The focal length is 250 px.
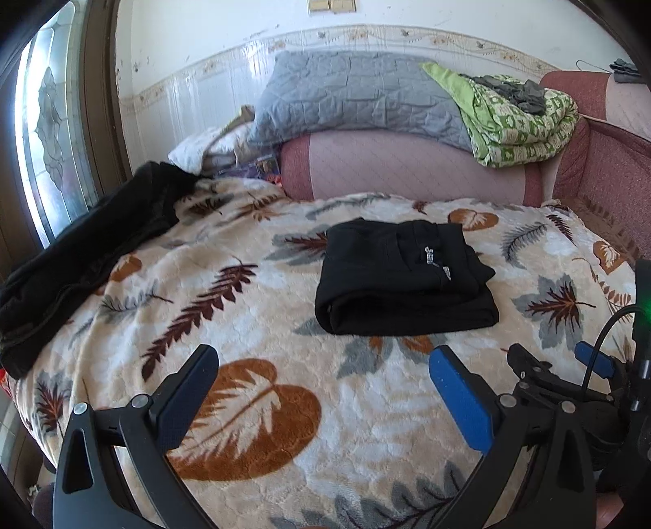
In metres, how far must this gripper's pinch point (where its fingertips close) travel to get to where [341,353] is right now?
0.105

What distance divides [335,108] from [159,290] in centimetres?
56.2

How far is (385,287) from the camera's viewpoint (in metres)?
0.220

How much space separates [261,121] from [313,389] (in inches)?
25.66

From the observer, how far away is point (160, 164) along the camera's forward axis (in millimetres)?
543

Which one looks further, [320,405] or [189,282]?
[189,282]

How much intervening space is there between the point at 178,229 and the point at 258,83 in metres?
0.646

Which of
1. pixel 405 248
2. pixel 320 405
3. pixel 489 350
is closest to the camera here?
pixel 320 405

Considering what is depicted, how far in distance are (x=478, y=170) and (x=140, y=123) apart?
142.8 centimetres

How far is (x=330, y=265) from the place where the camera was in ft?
0.847

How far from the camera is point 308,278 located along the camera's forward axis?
12.88 inches

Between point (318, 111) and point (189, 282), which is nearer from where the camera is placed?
point (189, 282)

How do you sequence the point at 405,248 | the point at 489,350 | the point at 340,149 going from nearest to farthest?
the point at 489,350 < the point at 405,248 < the point at 340,149

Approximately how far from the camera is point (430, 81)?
1.603 ft

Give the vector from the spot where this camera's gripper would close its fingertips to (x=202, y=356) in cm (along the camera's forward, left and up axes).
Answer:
(-3.8, 5.2, -0.1)

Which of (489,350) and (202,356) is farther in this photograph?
(489,350)

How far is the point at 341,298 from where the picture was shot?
0.729 ft

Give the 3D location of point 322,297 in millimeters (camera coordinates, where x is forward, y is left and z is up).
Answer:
(227, 2, -23)

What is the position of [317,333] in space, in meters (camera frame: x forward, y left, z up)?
(0.249, 0.007, -0.062)

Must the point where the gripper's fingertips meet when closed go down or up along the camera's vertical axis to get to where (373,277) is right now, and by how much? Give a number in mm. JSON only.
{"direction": "up", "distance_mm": 30}

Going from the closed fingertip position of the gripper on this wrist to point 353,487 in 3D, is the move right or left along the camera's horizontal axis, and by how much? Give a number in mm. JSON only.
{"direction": "right", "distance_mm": 20}

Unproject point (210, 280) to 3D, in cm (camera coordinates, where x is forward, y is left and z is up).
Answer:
(33.5, 16.4, -1.2)

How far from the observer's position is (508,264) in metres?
0.316

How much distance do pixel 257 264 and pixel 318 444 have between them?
269 millimetres

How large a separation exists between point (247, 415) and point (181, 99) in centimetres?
119.4

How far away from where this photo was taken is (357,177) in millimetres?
606

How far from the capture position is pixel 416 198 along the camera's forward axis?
1.984 feet
